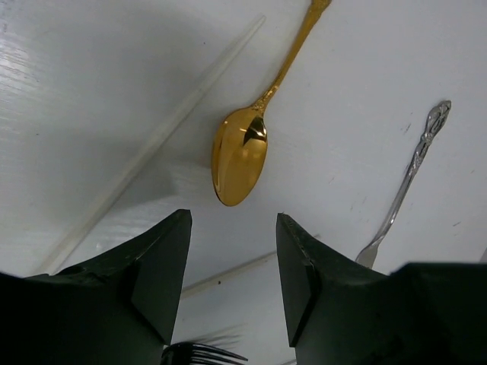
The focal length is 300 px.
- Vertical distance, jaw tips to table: 0.028 m
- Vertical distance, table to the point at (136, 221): 0.000 m
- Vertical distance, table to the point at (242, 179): 0.015 m
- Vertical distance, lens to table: 0.148 m
